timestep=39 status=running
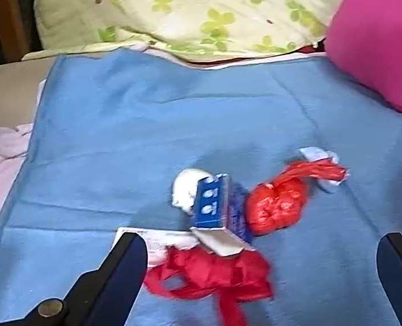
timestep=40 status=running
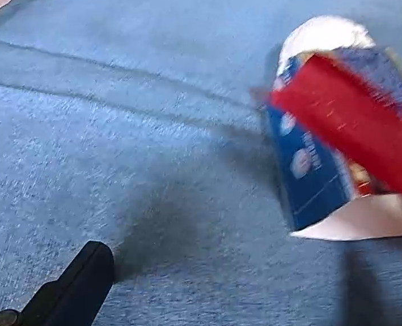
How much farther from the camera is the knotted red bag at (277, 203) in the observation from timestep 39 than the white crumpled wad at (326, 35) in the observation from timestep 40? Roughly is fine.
0.22 m
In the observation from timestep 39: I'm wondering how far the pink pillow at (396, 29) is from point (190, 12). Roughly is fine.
approximately 0.55 m
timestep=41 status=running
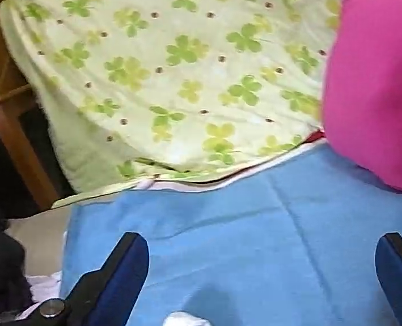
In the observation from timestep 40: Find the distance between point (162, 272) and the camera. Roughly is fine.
approximately 0.12 m
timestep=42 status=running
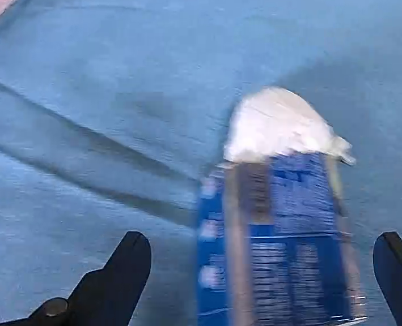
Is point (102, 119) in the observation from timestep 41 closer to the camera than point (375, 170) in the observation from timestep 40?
no
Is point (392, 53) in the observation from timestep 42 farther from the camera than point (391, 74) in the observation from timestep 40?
yes
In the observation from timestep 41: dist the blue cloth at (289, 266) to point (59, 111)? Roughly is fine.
approximately 0.93 m
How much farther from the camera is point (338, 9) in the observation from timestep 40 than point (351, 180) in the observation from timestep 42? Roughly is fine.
0.08 m
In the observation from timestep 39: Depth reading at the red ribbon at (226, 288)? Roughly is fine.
approximately 0.34 m
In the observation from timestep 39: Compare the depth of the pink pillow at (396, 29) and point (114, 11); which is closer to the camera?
the pink pillow at (396, 29)
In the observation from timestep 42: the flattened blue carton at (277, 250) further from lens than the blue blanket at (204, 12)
no
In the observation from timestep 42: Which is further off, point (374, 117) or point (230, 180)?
point (374, 117)
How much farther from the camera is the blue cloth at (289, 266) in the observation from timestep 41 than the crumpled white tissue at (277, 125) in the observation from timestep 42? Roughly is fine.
0.32 m
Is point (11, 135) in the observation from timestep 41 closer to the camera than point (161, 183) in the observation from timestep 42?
no
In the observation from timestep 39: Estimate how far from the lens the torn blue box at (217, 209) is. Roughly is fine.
approximately 0.39 m
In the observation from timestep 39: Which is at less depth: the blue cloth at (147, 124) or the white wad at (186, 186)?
the white wad
